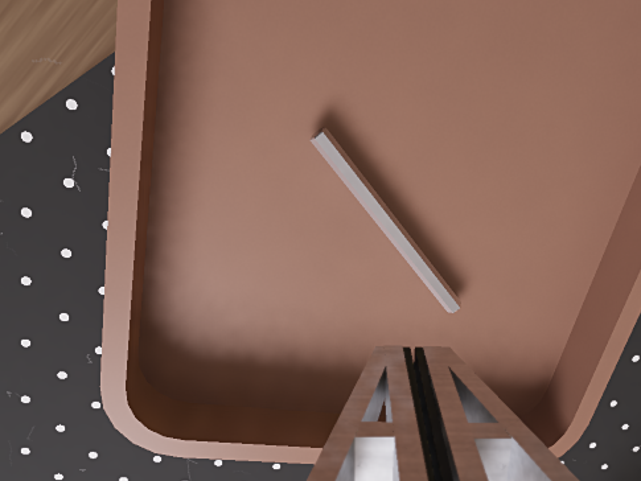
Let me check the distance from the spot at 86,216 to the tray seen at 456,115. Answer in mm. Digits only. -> 111
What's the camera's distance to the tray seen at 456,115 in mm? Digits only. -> 159
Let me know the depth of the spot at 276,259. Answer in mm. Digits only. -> 170
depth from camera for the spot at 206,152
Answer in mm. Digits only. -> 156
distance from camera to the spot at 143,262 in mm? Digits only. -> 163
